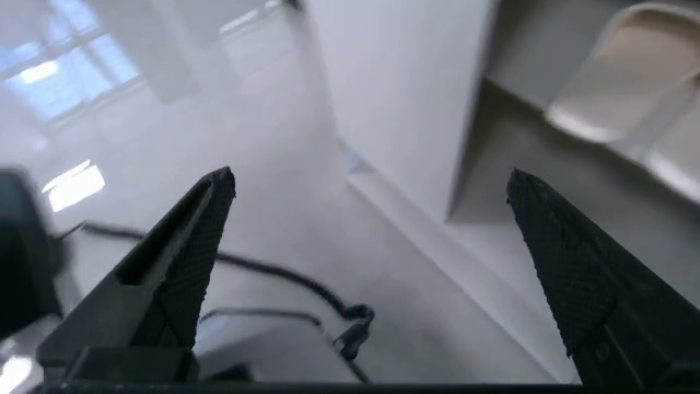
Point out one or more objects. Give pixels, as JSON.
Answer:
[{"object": "black cable", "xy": [281, 273]}]

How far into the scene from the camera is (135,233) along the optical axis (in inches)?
28.74

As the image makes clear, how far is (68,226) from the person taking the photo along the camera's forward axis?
2.508ft

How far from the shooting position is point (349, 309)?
1.912 feet
